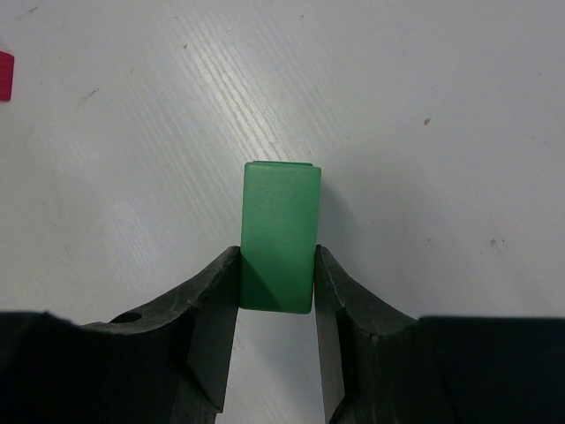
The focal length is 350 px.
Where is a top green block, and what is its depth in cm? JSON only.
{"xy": [281, 190], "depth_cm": 13.4}
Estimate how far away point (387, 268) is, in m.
0.210
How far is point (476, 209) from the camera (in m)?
0.204
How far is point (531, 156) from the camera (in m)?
0.200
